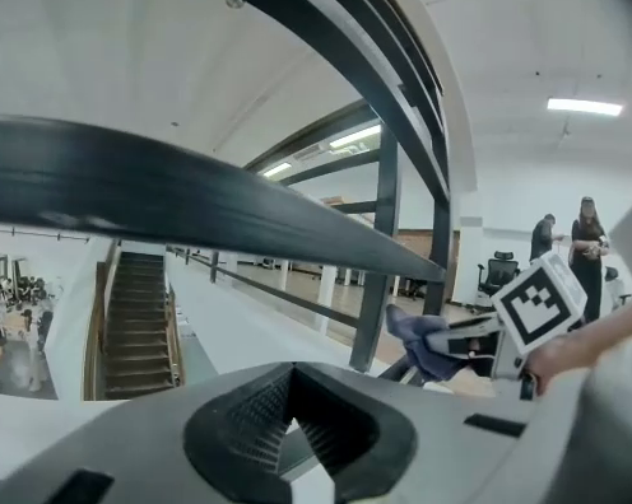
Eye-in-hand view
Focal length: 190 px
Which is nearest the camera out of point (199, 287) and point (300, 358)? Point (300, 358)
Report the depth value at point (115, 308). 2.64 m
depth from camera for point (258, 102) 3.34 m
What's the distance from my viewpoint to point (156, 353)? 2.62 m
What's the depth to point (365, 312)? 0.53 m
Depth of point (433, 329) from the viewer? 0.26 m
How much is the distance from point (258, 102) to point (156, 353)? 5.38 m
